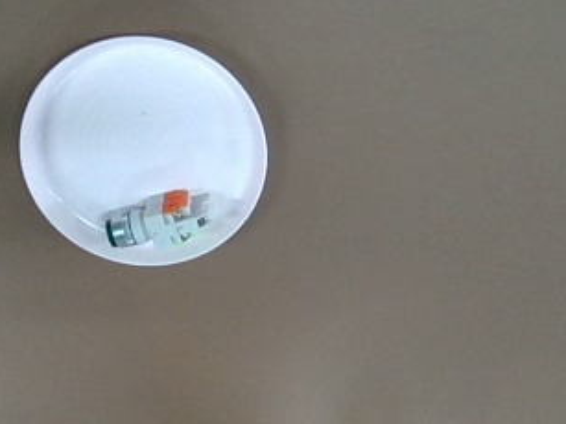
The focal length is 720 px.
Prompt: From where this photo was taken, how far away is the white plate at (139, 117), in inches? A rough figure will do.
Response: 21

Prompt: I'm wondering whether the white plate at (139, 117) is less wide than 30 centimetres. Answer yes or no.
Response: Yes

